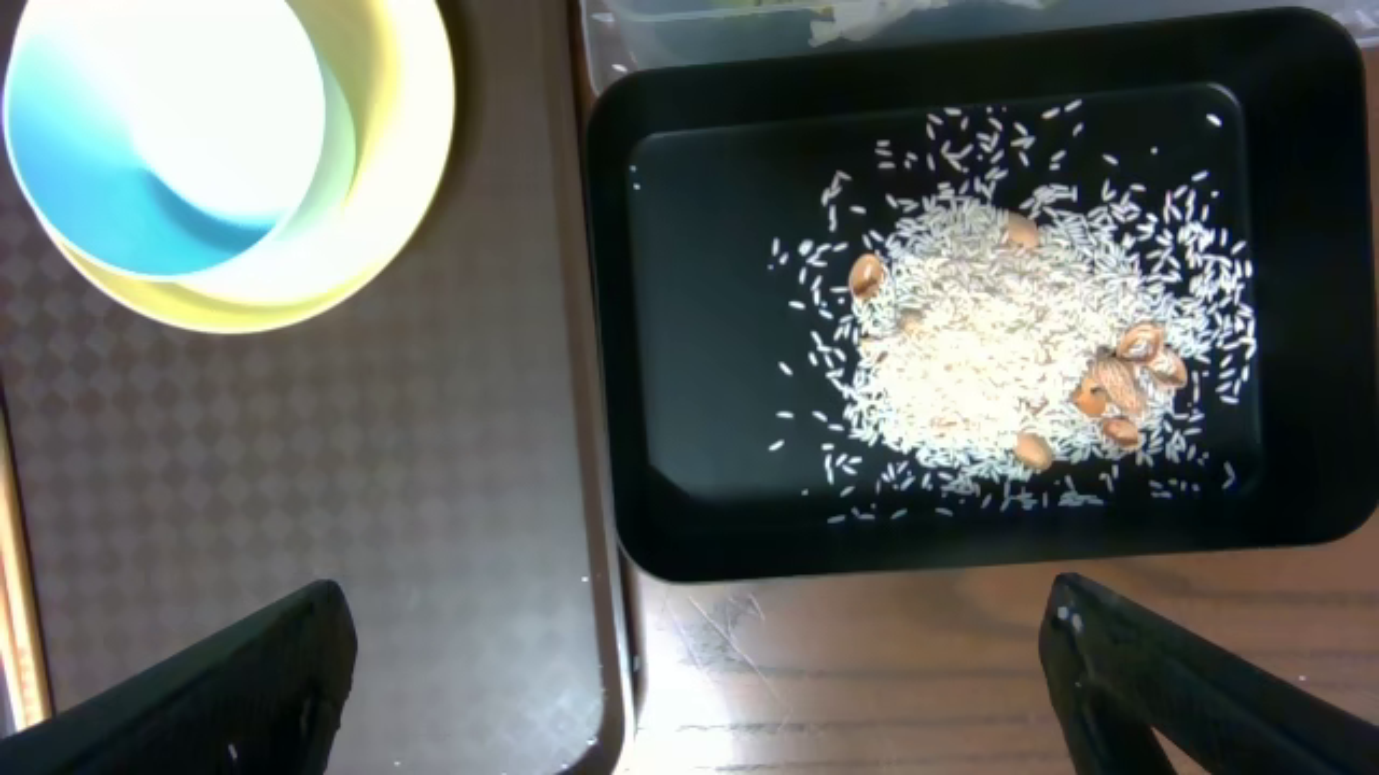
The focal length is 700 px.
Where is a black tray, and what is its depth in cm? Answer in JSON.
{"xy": [725, 138], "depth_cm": 28.7}
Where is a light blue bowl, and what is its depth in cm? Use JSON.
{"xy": [102, 201], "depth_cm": 27.5}
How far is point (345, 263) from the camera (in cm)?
29.6
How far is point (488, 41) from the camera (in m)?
0.292
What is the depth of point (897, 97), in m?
0.275
